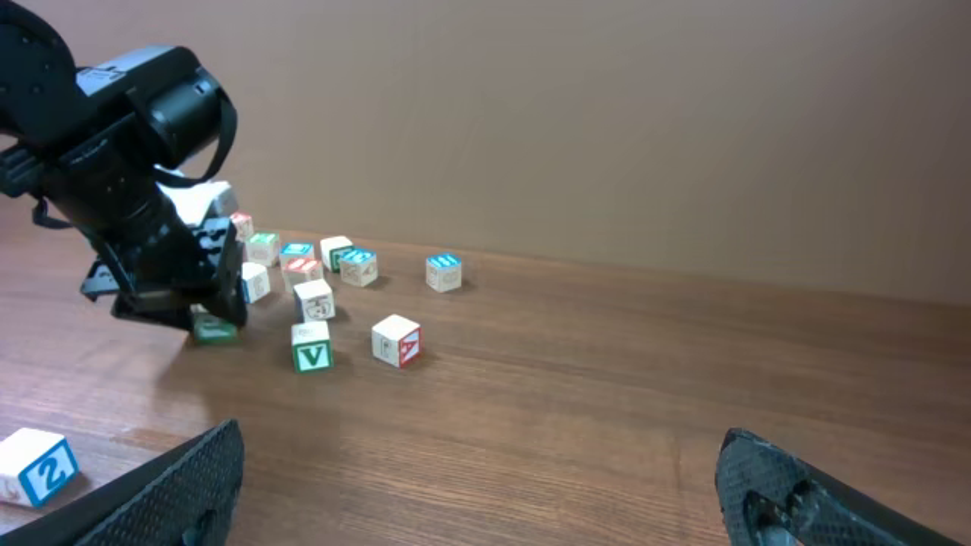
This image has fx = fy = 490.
Work out how much the end effector should move sideways and vertically to point at the blue-printed cube seen at (38, 464).
A. 250 mm right, then 142 mm up
B. 250 mm left, then 142 mm up
C. 250 mm right, then 142 mm down
D. 250 mm left, then 142 mm down
D
How much more forward travel do the fingers need to be level with the blue-printed cube seen at (38, 464)?
A. 131 mm
B. 227 mm
A
